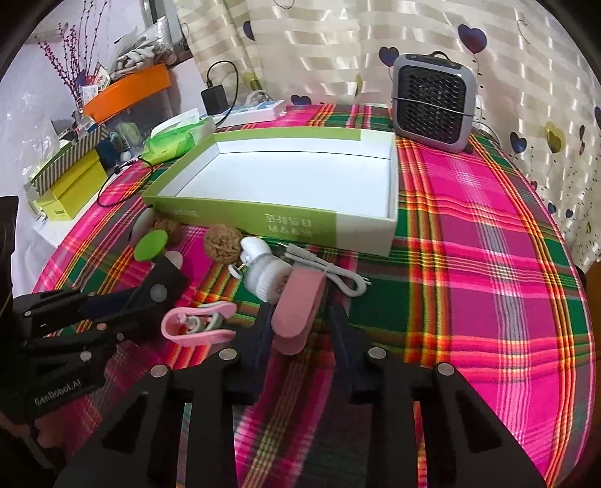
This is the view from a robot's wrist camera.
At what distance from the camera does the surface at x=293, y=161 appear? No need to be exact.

25 centimeters

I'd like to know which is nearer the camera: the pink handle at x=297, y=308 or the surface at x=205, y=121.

the pink handle at x=297, y=308

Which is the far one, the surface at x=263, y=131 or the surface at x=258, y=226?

the surface at x=263, y=131

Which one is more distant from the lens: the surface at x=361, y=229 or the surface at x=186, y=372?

the surface at x=361, y=229

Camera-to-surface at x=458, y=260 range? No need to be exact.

14 centimeters

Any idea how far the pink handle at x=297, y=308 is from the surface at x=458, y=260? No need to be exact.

13 centimeters

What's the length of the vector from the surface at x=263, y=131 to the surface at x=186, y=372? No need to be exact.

27 centimeters

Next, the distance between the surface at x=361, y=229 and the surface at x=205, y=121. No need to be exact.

35 centimeters

